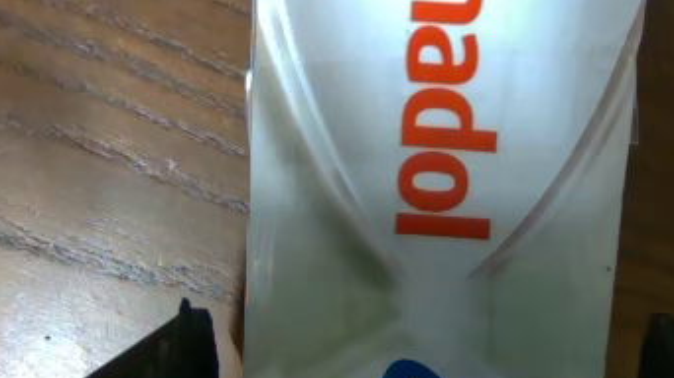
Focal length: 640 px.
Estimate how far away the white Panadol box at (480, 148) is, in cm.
8.1
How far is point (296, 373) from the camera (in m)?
0.08
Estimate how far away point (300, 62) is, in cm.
8.0
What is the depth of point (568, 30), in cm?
8.2
